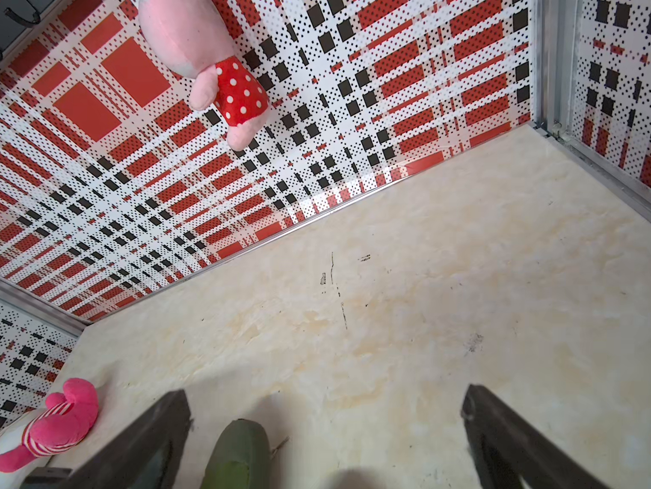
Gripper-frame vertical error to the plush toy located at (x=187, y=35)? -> up: 0.145 metres
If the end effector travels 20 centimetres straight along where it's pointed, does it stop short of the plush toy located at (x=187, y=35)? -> yes
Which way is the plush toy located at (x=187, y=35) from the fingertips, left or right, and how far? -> left: 0.156 metres
